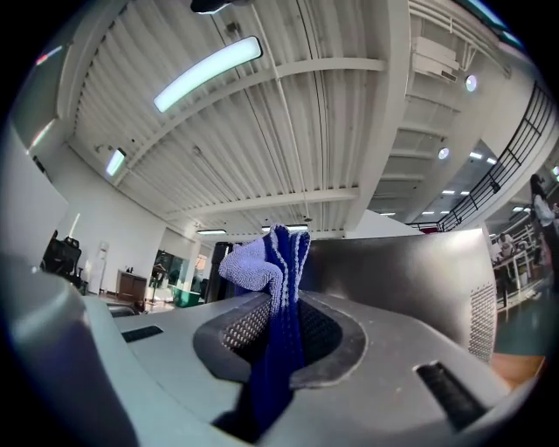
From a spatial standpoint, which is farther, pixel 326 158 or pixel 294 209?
pixel 294 209

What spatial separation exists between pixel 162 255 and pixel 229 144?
172.37 inches

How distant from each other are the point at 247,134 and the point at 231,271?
1963 mm

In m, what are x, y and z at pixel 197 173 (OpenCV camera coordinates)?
(-1.623, -0.994, 2.144)

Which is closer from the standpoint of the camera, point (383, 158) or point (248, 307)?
point (248, 307)

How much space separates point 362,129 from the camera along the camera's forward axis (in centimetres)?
132.0

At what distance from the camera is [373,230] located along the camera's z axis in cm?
352.9

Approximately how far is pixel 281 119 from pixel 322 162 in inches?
34.99

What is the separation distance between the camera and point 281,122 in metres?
1.38

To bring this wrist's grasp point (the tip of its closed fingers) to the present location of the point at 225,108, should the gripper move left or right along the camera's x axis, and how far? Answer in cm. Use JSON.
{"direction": "left", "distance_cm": 68.8}

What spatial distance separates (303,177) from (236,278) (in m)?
2.31

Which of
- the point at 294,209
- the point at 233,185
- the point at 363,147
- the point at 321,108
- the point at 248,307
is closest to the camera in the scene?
the point at 248,307

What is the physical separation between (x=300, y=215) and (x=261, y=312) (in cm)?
328.8

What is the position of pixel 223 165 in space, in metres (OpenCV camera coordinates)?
(-1.024, -1.024, 2.007)

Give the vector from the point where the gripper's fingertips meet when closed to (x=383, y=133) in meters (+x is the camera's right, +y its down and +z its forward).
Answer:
(1.123, -1.088, 0.971)

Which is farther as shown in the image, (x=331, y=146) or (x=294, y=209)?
(x=294, y=209)

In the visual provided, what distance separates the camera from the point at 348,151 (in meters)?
1.65

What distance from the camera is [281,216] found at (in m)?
3.40

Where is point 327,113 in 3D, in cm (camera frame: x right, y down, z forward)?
(50.8, -131.1, 123.0)

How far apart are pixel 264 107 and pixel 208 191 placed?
2088 mm

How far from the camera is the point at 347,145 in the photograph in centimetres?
156.2

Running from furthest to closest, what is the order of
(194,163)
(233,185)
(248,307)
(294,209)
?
(294,209) → (233,185) → (194,163) → (248,307)

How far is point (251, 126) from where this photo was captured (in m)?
1.43

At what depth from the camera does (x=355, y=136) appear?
142.9 cm

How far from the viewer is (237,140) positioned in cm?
161.9

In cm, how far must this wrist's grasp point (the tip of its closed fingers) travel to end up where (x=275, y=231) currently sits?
4.8

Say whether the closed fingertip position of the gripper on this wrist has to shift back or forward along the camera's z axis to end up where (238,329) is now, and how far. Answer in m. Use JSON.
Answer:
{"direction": "back", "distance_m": 0.049}
